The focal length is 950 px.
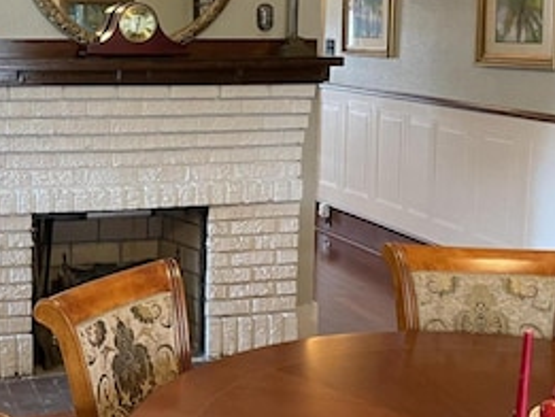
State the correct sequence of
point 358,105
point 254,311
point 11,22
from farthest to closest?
point 358,105, point 254,311, point 11,22

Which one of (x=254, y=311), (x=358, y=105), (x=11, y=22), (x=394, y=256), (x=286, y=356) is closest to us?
(x=286, y=356)

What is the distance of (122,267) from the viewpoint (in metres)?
3.91

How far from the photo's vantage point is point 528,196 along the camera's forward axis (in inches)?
181

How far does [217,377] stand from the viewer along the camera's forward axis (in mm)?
1740

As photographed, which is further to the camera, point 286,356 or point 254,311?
point 254,311

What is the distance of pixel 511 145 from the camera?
466 centimetres

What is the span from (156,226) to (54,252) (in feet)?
1.49

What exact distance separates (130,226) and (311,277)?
2.58 ft

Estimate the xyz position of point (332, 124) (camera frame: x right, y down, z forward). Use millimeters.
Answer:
(338, -531, 6059)

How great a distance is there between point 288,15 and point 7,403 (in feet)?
5.92

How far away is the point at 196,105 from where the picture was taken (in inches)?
140

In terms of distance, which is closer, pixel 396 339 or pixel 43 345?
pixel 396 339

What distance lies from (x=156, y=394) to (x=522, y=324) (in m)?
0.96

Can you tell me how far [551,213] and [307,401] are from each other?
306 centimetres

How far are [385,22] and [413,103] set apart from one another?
1.75 feet

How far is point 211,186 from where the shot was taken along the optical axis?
12.0ft

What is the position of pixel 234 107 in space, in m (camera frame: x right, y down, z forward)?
(-0.16, -0.39, 3.62)

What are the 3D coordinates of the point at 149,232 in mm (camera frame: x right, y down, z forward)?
(-540, 104, 3985)

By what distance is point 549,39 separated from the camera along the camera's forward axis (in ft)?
14.4

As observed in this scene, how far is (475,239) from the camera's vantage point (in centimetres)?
494

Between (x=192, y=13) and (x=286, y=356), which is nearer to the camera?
(x=286, y=356)

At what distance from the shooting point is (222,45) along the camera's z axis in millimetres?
3619
